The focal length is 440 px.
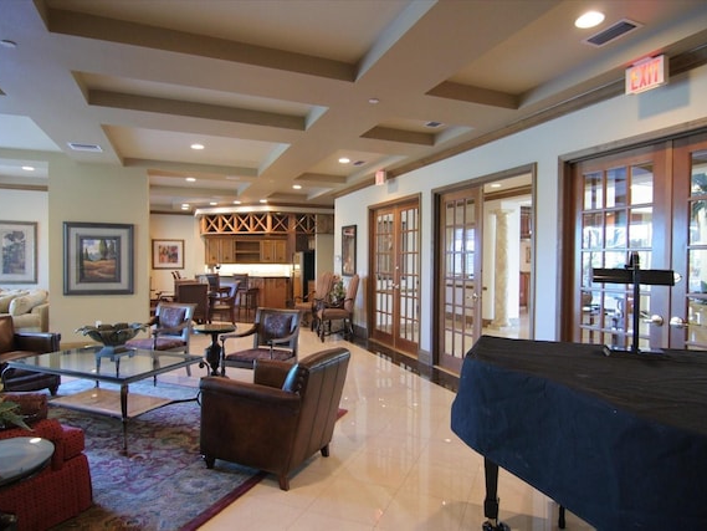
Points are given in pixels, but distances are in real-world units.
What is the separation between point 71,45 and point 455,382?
181 inches

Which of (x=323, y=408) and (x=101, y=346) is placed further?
(x=101, y=346)

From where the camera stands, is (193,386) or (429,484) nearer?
(429,484)

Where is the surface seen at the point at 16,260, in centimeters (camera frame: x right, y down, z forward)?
(-676, -10, 902)

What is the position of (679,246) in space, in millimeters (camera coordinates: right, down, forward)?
(2211, -127, 2991)

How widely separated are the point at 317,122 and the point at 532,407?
3.49 metres

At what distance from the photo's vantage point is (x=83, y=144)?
5.53 meters

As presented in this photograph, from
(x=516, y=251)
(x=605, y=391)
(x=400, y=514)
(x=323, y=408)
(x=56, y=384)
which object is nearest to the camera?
(x=605, y=391)

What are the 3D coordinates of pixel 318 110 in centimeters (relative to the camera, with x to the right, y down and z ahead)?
(-33, -149, 426)

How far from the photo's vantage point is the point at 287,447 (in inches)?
107

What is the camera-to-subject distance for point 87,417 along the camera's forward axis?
13.0ft

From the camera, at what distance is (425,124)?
4974 millimetres

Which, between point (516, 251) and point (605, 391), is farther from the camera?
point (516, 251)

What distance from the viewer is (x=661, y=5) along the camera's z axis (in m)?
2.51

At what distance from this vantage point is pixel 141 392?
15.3 ft

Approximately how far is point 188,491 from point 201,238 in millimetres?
10410

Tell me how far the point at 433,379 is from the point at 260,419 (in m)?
2.91

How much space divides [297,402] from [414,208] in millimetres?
4396

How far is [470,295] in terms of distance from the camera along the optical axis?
538 centimetres

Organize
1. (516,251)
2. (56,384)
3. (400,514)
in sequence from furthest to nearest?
(516,251), (56,384), (400,514)

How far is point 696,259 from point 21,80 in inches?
197

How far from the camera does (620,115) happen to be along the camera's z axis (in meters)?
3.35

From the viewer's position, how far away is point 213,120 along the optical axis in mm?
4456
